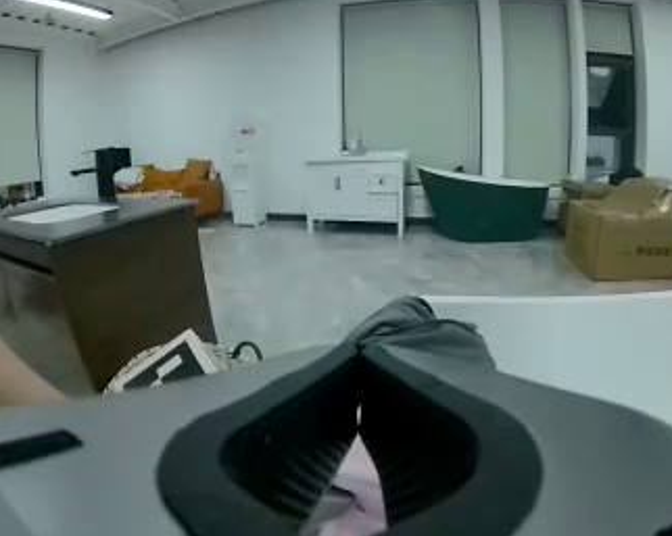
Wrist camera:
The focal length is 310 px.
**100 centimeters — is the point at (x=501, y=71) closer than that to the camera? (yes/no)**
no

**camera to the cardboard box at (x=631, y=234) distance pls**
156 centimeters

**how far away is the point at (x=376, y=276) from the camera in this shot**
221 centimeters

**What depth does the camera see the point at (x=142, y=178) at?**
402 centimeters

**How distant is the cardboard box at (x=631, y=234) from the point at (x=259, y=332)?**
234 centimeters

